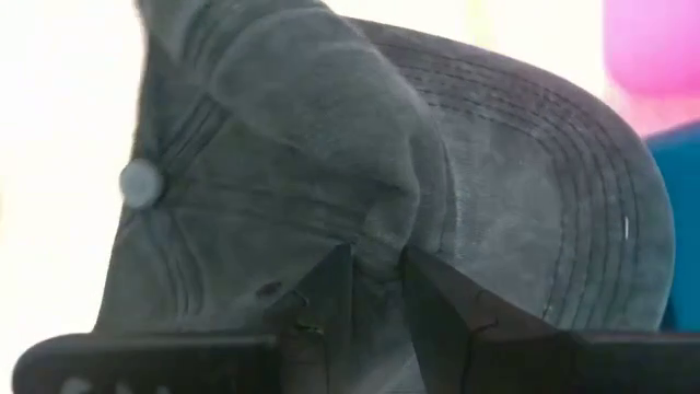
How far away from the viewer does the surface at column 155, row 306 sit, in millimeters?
About 120 mm.
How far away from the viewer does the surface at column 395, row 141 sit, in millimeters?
About 101 mm.
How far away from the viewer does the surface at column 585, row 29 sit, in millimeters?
About 145 mm.
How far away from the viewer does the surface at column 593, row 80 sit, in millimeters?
About 144 mm.
